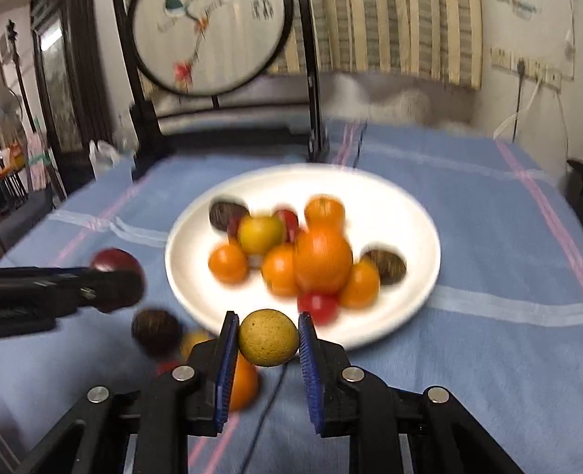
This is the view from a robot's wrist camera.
Would you say the spot at x=333, y=318 lies more than 11cm from where the camera is? -> Yep.
The spot at x=93, y=234 farther than the spot at x=115, y=314 by? -> Around 11.0cm.
Tell me the distance from the viewpoint to the spot at x=380, y=293. -> Around 22.9cm.
Depth reading at the spot at x=100, y=99? -> Around 120.4cm.
